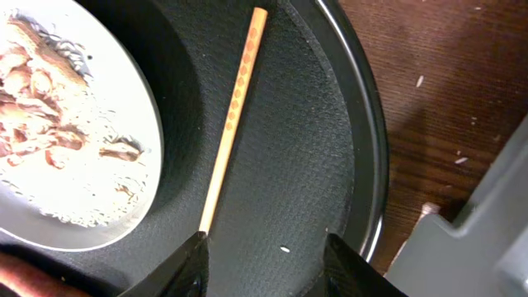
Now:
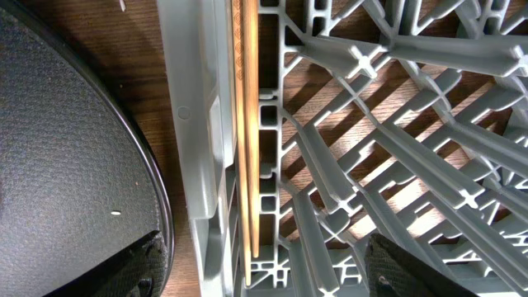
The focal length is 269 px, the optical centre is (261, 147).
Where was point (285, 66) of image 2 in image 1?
out of view
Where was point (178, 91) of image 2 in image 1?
moved
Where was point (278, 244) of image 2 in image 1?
out of view
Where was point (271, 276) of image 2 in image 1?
out of view
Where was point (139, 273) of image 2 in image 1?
on the gripper
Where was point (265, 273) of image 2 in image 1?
out of view
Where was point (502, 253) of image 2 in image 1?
out of view
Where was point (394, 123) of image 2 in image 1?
out of view
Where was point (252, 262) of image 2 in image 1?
out of view
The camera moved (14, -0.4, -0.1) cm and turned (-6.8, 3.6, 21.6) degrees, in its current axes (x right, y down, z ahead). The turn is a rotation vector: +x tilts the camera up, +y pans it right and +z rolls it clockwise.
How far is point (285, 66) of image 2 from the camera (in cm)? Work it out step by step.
Match in image 1: out of view, so can't triangulate
Depth ~ 15.6 cm
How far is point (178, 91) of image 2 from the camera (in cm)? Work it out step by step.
Match in image 1: it moved, so can't triangulate
Depth ~ 7.8 cm
